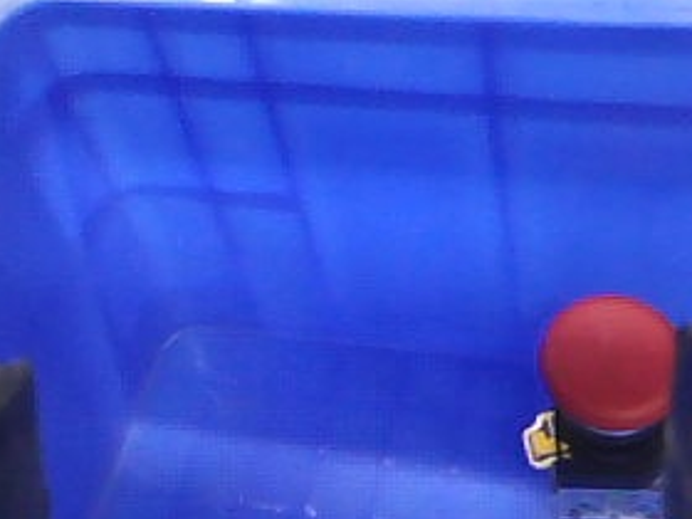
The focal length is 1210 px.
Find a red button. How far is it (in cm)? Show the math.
Location: (609, 354)
Opposite edges: (607, 297), (607, 431)
Size in the image = 431 - 297 = 134 px
Physical size ≈ 3.4 cm
Depth = focal length × physical size / size in the image = 1210 × 3.4 / 134 = 30.7 cm
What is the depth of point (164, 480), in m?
0.389
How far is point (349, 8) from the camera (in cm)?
30.0
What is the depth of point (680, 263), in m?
0.339
